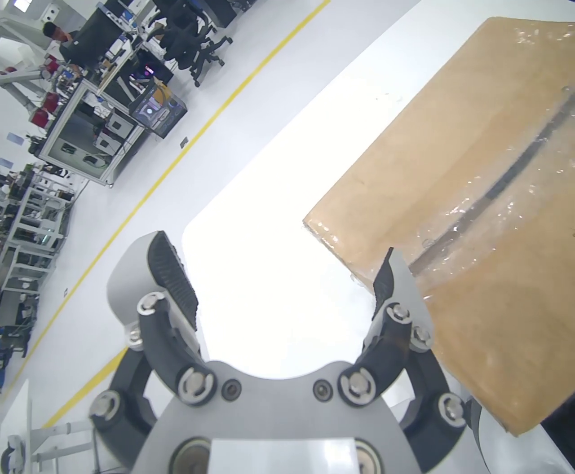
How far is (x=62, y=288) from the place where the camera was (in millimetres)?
2939

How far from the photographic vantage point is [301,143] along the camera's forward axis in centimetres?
51.2

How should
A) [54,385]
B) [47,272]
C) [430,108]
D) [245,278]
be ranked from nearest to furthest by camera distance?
[430,108] < [245,278] < [54,385] < [47,272]

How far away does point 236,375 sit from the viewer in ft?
0.205

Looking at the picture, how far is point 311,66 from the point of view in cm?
156.4

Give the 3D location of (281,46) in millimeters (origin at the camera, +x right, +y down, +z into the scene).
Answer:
(17, -1758, 1863)

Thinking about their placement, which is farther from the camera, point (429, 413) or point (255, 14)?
point (255, 14)

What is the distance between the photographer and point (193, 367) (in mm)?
64

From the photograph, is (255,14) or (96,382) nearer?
(96,382)

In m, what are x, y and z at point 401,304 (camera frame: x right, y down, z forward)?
(0.050, 0.026, 0.086)

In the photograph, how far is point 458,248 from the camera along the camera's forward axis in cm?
16.2

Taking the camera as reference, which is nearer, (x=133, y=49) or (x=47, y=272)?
(x=133, y=49)

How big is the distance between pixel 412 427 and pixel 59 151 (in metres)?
4.008

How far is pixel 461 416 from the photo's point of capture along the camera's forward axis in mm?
61

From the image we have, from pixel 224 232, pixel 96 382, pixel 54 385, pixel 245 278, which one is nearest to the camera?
pixel 245 278

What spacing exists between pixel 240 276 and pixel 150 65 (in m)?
4.182

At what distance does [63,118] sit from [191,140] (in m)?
1.792

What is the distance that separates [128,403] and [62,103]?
4.196 metres

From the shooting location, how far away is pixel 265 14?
226.0 centimetres

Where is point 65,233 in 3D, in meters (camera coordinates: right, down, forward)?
(-3.936, -0.121, 3.720)

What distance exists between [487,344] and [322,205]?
18.0 cm

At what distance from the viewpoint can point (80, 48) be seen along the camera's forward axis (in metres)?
2.156

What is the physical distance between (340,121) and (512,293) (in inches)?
17.66
